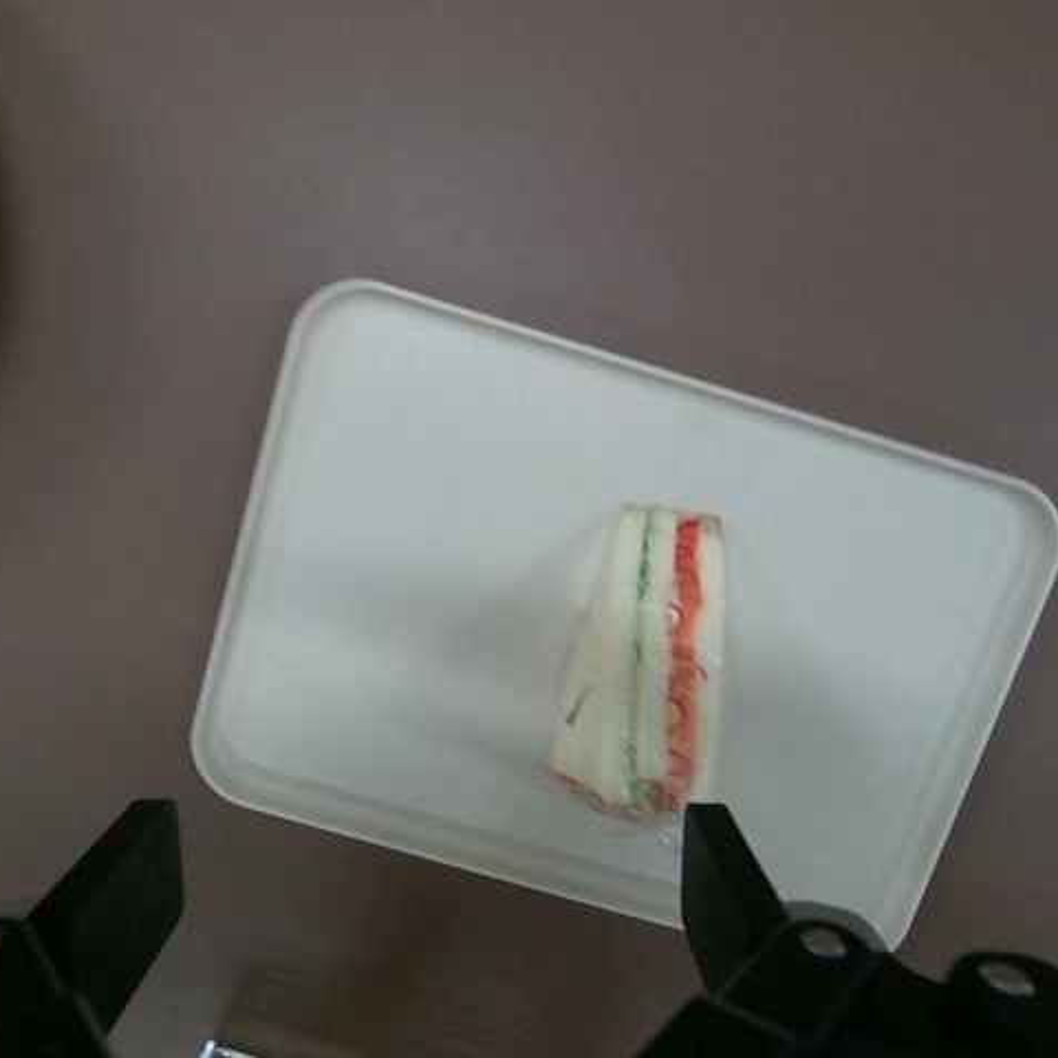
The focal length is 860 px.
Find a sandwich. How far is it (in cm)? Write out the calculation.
Position in the image: (651, 664)
Endpoints: (629, 813), (652, 508)
Apparent size = √((652 - 629)² + (813 - 508)²) = 306 px
Real size ≈ 14.0 cm
Depth = focal length × real size / apparent size = 860 × 14.0 / 306 = 39.3 cm
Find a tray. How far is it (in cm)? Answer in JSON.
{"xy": [411, 574], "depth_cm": 41.7}
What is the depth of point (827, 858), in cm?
43.6
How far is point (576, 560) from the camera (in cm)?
41.5
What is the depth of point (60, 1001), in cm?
8.7
